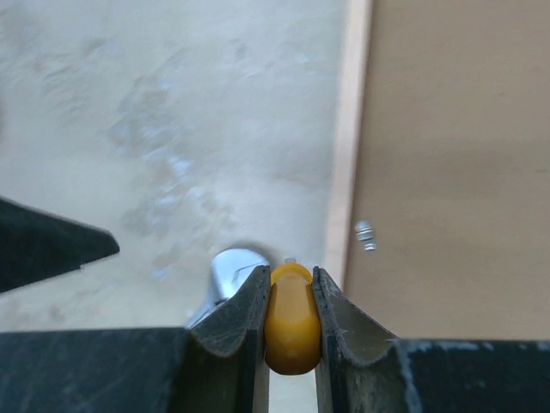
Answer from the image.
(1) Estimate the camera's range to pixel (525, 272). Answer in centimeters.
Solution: 21.7 cm
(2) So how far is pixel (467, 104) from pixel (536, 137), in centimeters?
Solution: 4.3 cm
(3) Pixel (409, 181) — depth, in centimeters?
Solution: 23.8 cm
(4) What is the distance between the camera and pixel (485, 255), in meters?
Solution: 0.227 m
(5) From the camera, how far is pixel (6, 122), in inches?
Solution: 17.1 in
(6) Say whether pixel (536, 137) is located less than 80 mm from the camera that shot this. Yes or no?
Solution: no
